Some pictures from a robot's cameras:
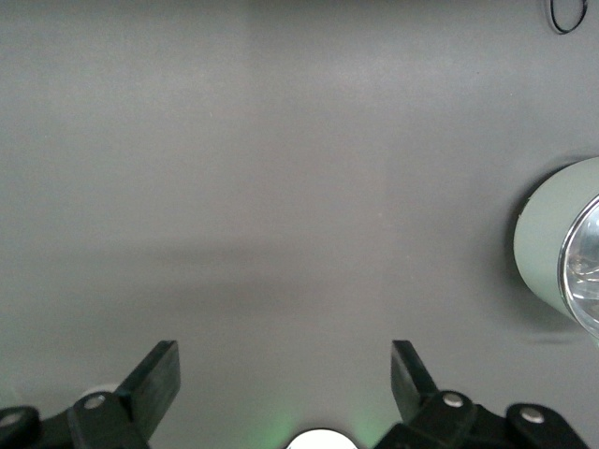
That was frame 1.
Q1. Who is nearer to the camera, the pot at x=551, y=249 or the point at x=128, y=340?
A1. The pot at x=551, y=249.

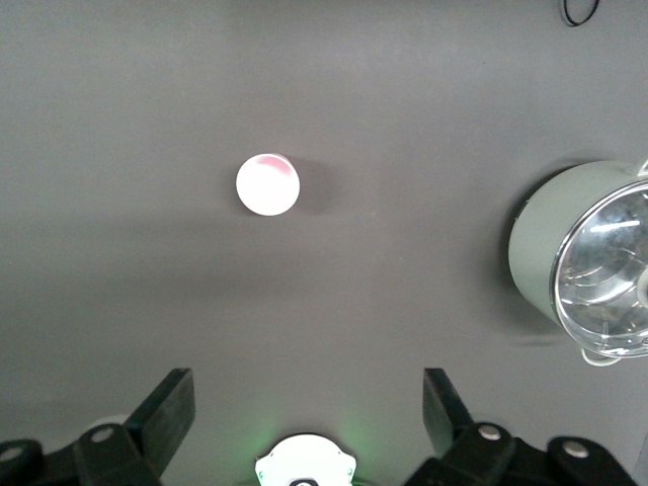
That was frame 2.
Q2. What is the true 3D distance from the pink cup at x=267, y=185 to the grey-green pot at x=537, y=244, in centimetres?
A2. Around 36.9 cm.

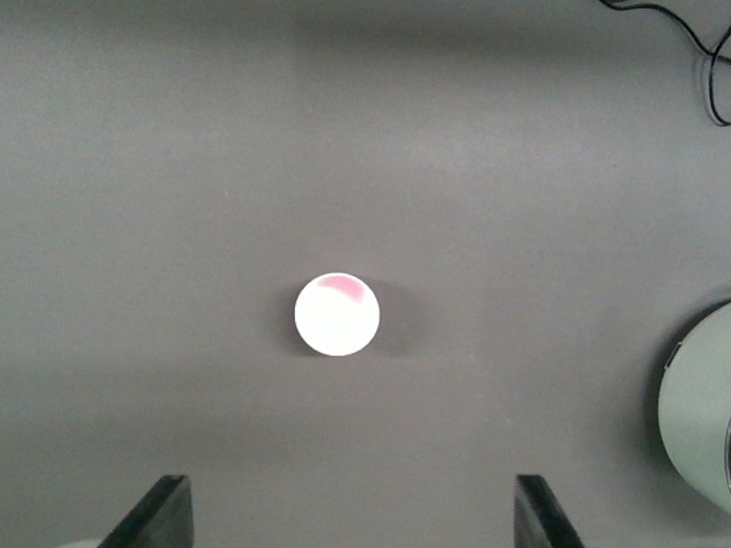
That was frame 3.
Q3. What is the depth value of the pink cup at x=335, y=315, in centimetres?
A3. Around 51.3 cm.

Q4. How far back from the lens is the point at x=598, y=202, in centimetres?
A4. Around 58.1 cm.

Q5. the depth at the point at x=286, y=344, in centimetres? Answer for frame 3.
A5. Around 58.1 cm.

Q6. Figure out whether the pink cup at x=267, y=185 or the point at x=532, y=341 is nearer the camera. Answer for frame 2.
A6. The pink cup at x=267, y=185.

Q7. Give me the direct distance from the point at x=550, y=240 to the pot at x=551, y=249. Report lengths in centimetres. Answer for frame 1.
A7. Around 1.1 cm.

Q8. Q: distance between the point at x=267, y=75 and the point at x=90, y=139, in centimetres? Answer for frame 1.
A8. Around 30.0 cm.

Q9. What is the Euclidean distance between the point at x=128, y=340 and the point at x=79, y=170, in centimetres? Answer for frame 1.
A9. Around 30.9 cm.

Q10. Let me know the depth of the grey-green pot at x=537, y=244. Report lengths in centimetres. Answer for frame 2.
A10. Around 52.8 cm.

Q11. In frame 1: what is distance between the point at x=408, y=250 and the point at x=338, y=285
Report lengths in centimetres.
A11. Around 13.1 cm.

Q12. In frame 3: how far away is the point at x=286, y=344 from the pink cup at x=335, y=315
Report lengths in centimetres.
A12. Around 9.3 cm.

